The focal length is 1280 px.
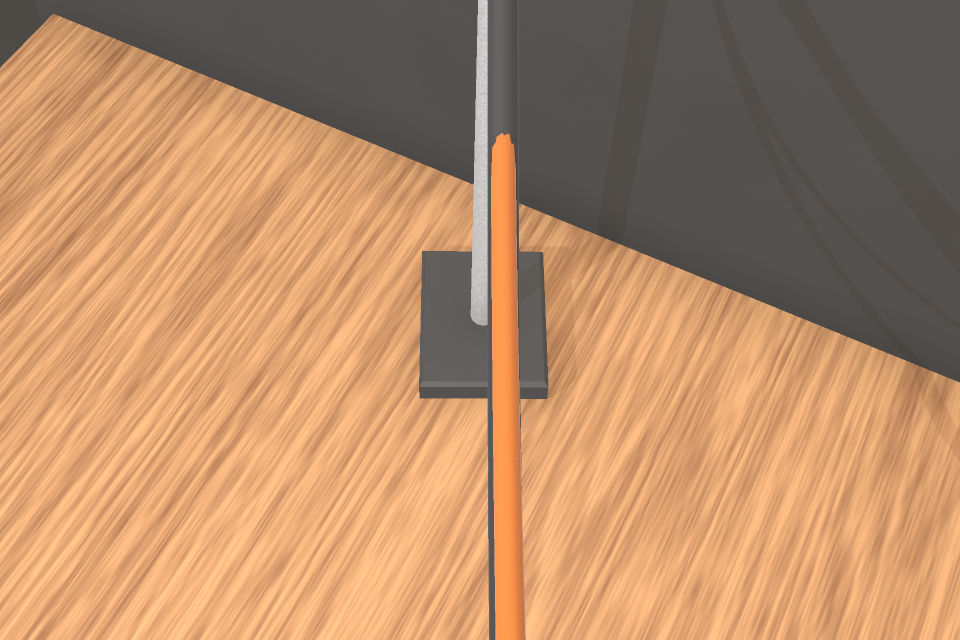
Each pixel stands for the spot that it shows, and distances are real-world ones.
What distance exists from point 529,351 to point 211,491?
0.162 meters

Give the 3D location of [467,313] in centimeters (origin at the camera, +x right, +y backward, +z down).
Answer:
(-0.6, -62.3, -0.3)

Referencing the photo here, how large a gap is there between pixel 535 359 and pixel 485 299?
0.038 meters

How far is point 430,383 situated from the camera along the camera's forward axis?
60.2cm

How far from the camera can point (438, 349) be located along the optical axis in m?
0.611

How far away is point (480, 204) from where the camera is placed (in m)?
0.541

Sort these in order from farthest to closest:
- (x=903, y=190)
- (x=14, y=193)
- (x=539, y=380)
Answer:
(x=14, y=193) → (x=539, y=380) → (x=903, y=190)

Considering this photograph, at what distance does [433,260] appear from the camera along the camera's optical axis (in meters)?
0.639

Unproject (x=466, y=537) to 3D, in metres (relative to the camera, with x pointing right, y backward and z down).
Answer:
(-0.006, -0.575, 0.098)

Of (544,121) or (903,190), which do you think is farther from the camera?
(544,121)

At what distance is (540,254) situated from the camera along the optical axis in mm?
643

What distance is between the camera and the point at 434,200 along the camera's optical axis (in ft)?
2.227

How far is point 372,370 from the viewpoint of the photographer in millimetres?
621

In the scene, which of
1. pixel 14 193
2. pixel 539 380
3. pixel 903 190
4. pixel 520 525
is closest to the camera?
pixel 520 525

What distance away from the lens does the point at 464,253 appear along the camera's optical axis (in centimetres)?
64.2

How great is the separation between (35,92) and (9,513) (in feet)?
0.846

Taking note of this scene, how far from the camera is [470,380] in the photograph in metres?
0.602

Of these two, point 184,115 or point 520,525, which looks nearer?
point 520,525

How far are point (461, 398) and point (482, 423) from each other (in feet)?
0.053

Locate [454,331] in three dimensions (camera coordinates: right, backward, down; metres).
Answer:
(-0.012, -0.617, 0.006)

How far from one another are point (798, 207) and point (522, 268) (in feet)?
0.454

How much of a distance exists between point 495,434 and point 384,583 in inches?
9.82

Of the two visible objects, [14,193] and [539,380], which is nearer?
[539,380]
